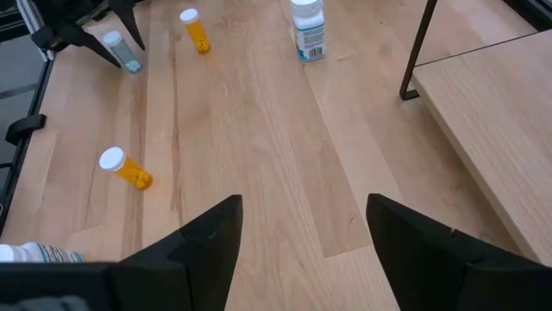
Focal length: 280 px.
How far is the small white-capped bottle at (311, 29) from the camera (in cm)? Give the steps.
Actual size ≈ 3.6 cm
Edges: (295, 31), (323, 29)
Apparent size = √((323 − 295)² + (31 − 29)²) = 28 px
Depth = focal length × actual size ÷ apparent size = 280 × 3.6 ÷ 28 = 36.0 cm
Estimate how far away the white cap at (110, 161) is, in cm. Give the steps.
Actual size ≈ 2.5 cm
Edges: (104, 168), (122, 150)
Apparent size = √((122 − 104)² + (168 − 150)²) = 25 px
Depth = focal length × actual size ÷ apparent size = 280 × 2.5 ÷ 25 = 28.0 cm
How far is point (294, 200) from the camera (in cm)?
30.0
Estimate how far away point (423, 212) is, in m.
0.27
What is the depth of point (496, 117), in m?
0.26
